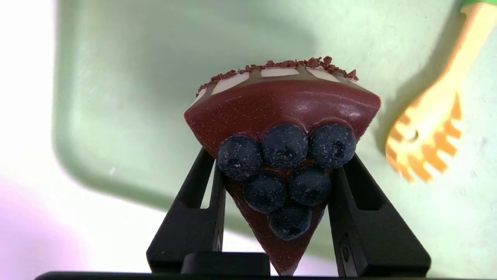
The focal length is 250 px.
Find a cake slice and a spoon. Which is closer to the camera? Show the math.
Cake slice: pixel (285, 155), depth ≈ 9.0 cm
Spoon: pixel (430, 132), depth ≈ 15.6 cm
Comparison: 9.0 < 15.6
Closer: cake slice
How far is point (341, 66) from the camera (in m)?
0.152
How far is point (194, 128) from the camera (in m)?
0.098
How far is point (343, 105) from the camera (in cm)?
9.1
